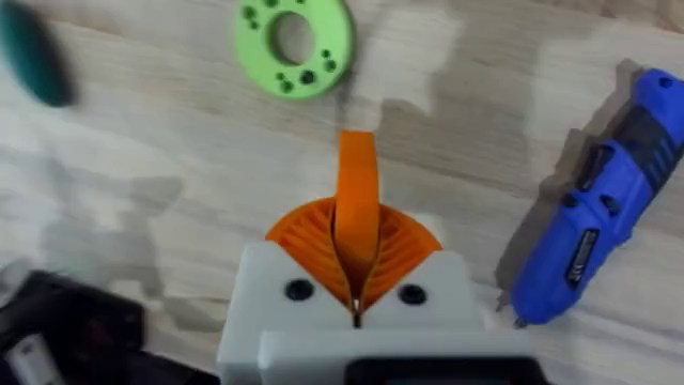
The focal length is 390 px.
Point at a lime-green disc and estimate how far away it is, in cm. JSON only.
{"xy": [291, 80], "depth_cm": 29.6}
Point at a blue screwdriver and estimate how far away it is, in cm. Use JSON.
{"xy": [631, 165], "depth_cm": 25.9}
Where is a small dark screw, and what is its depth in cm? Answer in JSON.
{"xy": [412, 293], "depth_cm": 13.8}
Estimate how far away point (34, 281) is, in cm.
45.1
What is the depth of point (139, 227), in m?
0.407
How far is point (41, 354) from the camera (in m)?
0.304
